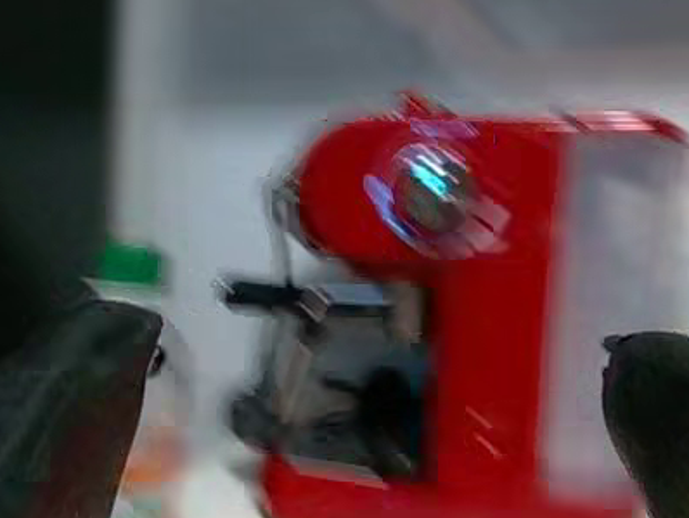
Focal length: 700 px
[INFO] the red coffee machine near (466, 338) depth: 0.421 m
[INFO] distance from pixel (445, 252) to the red coffee machine near (466, 338): 0.054 m
[INFO] pixel (665, 513) distance from viewpoint: 0.086 m
[INFO] Distance (pixel (279, 382), pixel (400, 125)): 0.198 m
[INFO] depth at pixel (400, 125): 0.429 m
[INFO] measured distance pixel (300, 161) to pixel (397, 186): 0.074 m
